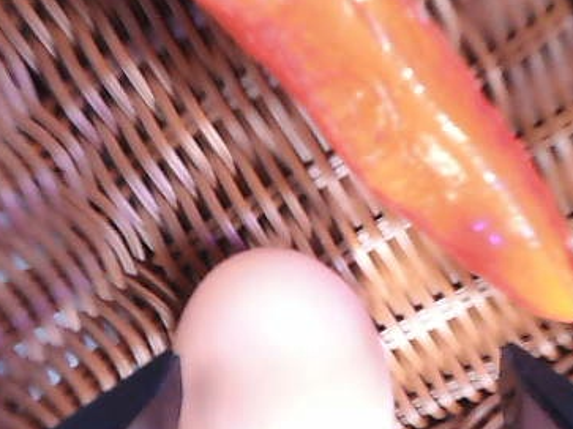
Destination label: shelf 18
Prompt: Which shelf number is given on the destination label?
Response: The label says shelf 18.

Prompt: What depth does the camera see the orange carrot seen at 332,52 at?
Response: 130 mm

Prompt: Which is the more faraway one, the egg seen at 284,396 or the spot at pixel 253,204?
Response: the spot at pixel 253,204

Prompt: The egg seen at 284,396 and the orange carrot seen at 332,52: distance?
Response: 63 mm

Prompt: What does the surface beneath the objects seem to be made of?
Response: Woven wicker

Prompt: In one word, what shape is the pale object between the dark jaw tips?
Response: Oval

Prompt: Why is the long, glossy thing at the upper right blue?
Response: It's orange-red, not blue.

